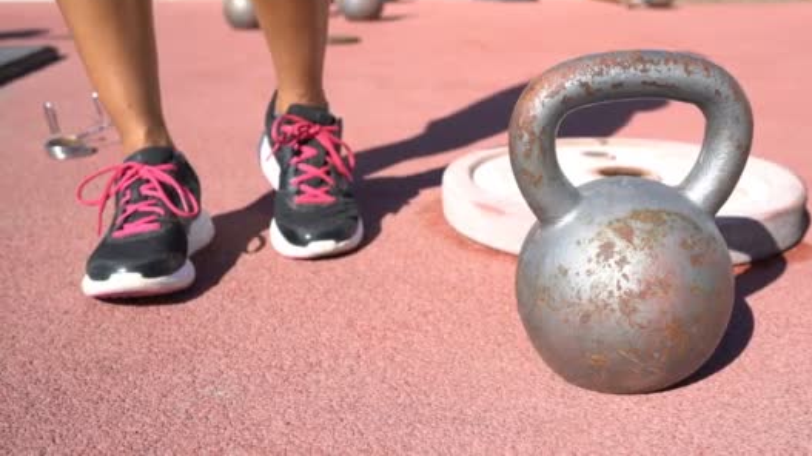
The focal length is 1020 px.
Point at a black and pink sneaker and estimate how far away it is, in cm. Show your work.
Location: (310, 184)
Endpoints: (296, 105), (322, 256)
Size in pixels = √((322 - 296)² + (256 - 105)²) = 153 px
Actual size ≈ 17.7 cm
Distance = focal length × actual size / size in pixels = 1020 × 17.7 / 153 = 118.0 cm
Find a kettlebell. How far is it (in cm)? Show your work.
Location: (626, 230)
Endpoints: (617, 393), (638, 51)
Size in pixels = √((638 - 617)² + (393 - 51)²) = 343 px
Actual size ≈ 29.4 cm
Distance = focal length × actual size / size in pixels = 1020 × 29.4 / 343 = 87.4 cm
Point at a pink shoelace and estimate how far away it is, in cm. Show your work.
Location: (147, 193)
Endpoints: (77, 196), (194, 197)
Size in pixels = √((194 - 77)² + (197 - 196)²) = 117 px
Actual size ≈ 12.7 cm
Distance = focal length × actual size / size in pixels = 1020 × 12.7 / 117 = 110.7 cm
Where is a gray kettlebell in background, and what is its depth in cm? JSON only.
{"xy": [238, 2], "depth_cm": 332.3}
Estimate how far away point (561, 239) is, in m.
0.887
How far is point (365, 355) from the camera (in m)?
0.977
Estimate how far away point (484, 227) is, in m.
1.180
